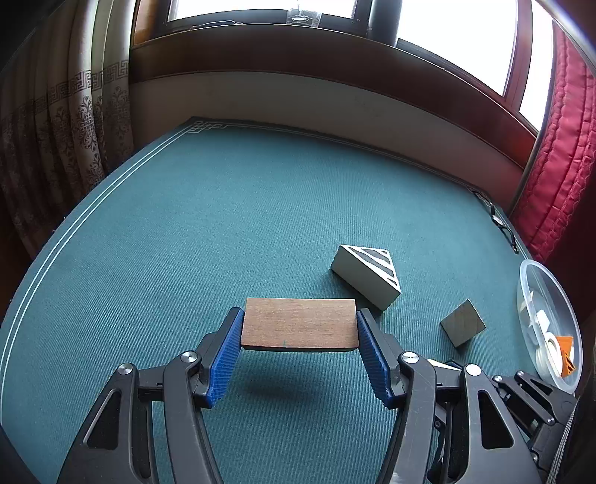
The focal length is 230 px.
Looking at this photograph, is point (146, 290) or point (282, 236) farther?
point (282, 236)

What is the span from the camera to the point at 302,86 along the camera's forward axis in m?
0.377

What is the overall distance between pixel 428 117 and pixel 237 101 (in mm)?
417

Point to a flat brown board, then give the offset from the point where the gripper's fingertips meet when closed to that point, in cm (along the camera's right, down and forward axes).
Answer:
(300, 324), offset (0.1, 0.2, -1.8)

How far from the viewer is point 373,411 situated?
0.120 meters

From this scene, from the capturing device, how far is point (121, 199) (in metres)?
0.217

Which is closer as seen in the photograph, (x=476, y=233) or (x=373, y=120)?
(x=476, y=233)

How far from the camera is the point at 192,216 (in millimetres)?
216

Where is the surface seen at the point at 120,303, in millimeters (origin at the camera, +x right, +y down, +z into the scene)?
(-141, 40, 138)

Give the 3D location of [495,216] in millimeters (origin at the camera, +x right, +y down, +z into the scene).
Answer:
(415, -75, 348)

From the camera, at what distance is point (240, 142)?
13.93 inches

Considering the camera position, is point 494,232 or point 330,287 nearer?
point 330,287

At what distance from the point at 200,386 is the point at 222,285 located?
11.0 cm

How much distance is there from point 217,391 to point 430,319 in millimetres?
181

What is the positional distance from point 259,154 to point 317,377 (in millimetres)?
313

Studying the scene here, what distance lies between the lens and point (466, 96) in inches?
12.26

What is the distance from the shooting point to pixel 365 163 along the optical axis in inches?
14.54

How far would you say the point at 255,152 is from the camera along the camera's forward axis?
0.334 meters
